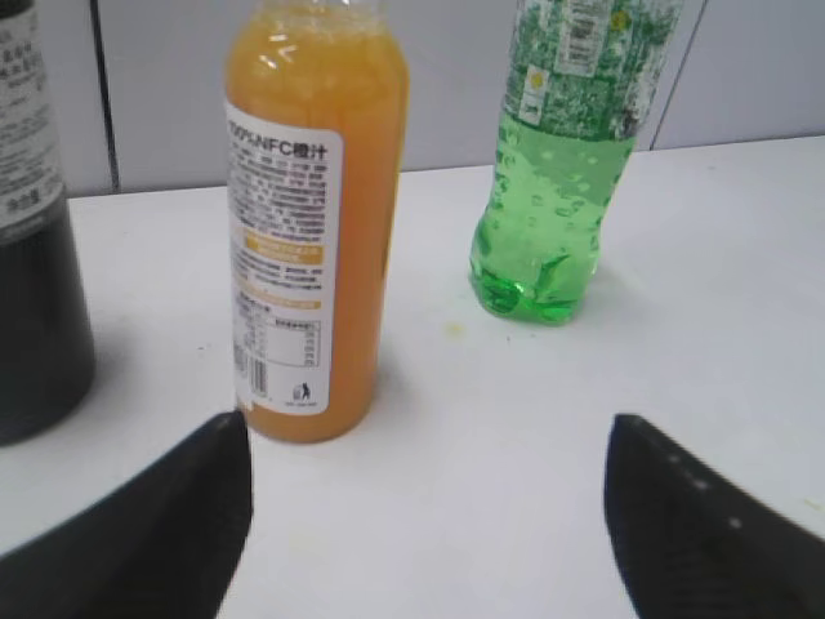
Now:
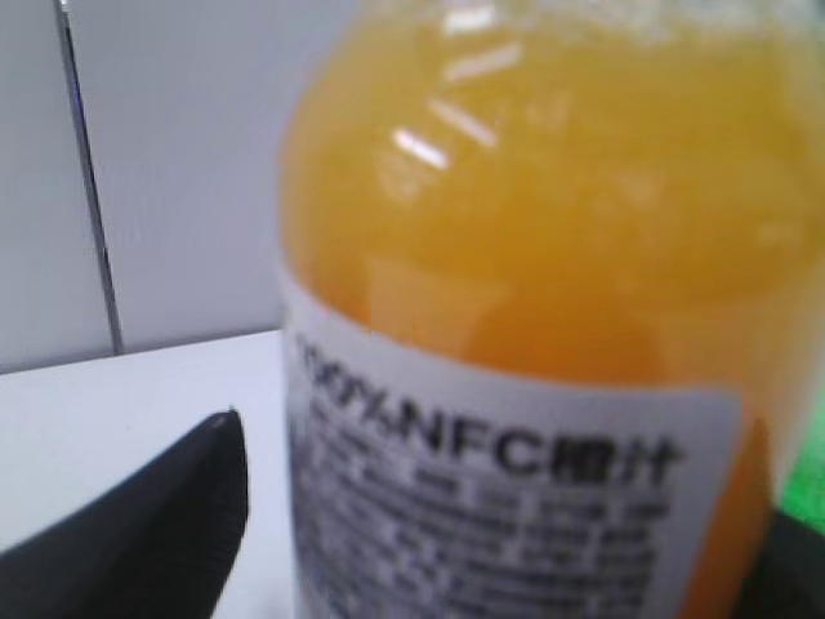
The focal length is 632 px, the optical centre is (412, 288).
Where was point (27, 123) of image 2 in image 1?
[61, 30]
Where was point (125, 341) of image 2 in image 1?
[121, 184]
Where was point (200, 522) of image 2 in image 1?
on the gripper
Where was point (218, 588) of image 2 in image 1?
on the gripper
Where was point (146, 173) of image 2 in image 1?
[138, 69]
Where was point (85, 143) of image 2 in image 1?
[98, 46]
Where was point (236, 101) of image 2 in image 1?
[200, 22]
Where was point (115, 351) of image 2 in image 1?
[114, 191]
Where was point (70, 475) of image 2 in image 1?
[97, 255]
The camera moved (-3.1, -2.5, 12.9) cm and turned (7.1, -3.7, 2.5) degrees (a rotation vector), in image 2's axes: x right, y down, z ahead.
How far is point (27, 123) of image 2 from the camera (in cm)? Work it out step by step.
Same point in image 1: (61, 30)
Lens distortion: small
Corrected for the turn = (61, 30) rotated by (-7.1, 3.7, -2.5) degrees = (117, 137)
Parallax in x = 117 - 27 = 90 px
Pixels from centre = 117 - 412 = -295 px
Depth = (focal length × move right - pixels from centre × move ahead) / parallax = (632 × (-3.1) - (-295) × 12.9) / 90 = (-1959.2 - (-3805.5)) / 90 = 1846.3 / 90 = 20.5 cm
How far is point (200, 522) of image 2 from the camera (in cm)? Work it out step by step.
Same point in image 1: it moves with the camera, so can't triangulate
Estimated depth ≈ 9.8 cm
